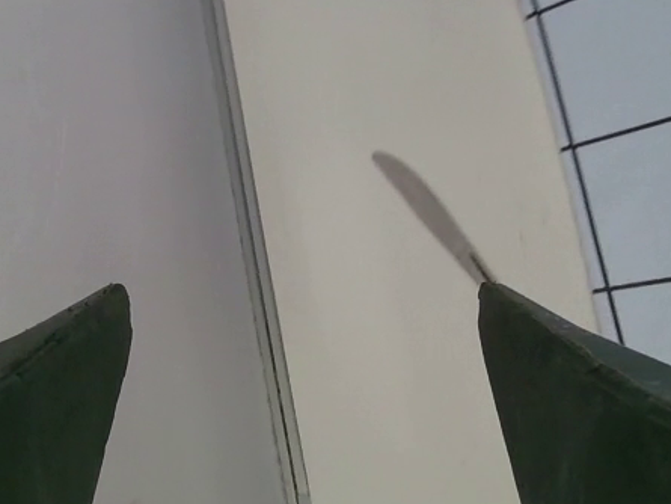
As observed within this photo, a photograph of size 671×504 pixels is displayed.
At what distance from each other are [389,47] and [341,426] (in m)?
0.273

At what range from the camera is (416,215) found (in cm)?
39.5

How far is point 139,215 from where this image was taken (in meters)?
0.459

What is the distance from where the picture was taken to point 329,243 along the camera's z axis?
435 millimetres

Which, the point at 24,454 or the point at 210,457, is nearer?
the point at 24,454

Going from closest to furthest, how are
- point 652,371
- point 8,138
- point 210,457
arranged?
1. point 652,371
2. point 8,138
3. point 210,457

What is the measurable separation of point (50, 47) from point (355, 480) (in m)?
0.389

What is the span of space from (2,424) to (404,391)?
34.1cm

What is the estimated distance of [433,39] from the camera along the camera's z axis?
38.2 cm

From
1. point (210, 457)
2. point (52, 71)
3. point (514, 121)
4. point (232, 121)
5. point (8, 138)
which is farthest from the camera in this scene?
point (232, 121)

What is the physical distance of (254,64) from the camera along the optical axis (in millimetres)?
468

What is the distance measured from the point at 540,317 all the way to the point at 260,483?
1.487 feet

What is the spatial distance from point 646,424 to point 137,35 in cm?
50.5

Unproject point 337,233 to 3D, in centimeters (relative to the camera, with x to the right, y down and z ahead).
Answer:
(0.1, -1.4, 43.0)

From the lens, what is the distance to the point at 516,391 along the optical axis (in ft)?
0.415

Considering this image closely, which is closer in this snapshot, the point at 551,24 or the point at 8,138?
the point at 551,24

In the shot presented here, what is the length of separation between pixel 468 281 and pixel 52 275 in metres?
0.278

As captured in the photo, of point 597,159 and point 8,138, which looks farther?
point 8,138

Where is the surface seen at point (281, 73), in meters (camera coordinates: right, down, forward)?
(-0.043, -0.140, 0.453)

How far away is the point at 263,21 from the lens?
1.516ft

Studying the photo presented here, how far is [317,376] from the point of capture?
44.6 centimetres

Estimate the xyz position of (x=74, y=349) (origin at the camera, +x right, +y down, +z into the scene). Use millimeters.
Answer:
(-51, 19, 114)

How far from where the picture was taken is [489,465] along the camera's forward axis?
0.377 meters
